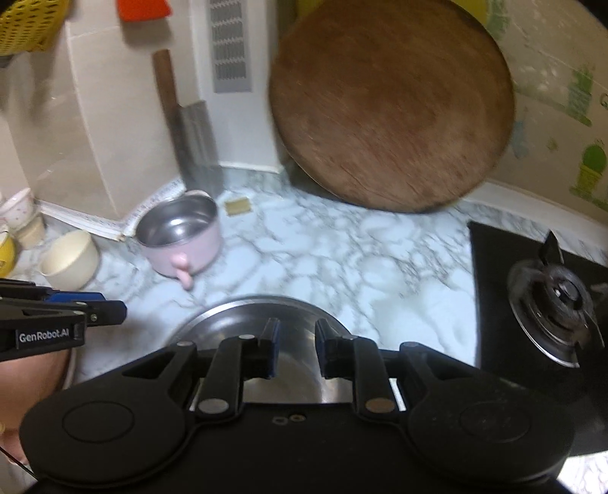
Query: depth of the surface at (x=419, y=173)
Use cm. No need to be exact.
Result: 42 centimetres
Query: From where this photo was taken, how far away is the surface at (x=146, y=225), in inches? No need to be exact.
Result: 15 inches
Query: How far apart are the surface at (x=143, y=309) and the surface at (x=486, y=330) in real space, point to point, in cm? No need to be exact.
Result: 45 centimetres
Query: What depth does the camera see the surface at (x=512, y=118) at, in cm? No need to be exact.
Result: 29 centimetres
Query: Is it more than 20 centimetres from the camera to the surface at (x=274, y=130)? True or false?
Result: true
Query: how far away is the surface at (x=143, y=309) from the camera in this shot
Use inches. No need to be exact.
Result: 13 inches
